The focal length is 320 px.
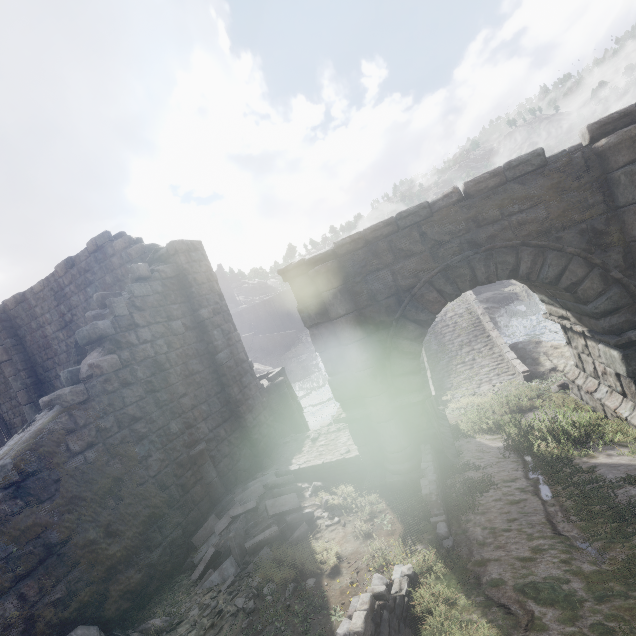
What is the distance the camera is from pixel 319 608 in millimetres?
4753

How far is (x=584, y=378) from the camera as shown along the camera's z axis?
26.3ft

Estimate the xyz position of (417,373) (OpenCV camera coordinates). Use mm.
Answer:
(2191, 1228, 7068)

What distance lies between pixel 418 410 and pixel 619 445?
11.6ft

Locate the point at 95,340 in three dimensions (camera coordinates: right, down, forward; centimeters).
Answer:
(-505, 51, 725)

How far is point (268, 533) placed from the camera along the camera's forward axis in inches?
257

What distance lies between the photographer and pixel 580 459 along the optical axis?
5820 mm

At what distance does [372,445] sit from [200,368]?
5.26 metres

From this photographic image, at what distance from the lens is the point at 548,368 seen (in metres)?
13.8

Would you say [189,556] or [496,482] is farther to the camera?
[189,556]

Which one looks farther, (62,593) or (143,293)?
(143,293)

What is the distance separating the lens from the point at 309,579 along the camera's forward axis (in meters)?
5.33

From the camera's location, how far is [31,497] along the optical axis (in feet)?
17.3

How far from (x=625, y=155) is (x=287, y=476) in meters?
9.53

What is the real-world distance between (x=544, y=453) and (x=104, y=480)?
343 inches

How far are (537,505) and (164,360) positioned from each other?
8.37m

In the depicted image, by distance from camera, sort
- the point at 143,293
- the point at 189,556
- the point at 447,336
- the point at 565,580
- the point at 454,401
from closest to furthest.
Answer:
the point at 565,580 → the point at 189,556 → the point at 143,293 → the point at 454,401 → the point at 447,336

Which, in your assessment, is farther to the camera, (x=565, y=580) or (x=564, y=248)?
(x=564, y=248)

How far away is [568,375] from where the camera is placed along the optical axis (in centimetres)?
864

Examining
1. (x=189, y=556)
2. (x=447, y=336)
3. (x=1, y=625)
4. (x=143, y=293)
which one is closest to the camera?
(x=1, y=625)

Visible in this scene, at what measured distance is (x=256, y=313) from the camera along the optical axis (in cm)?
5408

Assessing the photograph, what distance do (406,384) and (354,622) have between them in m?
4.58

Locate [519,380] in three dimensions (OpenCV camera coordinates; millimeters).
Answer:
(8533, 2654, 13577)
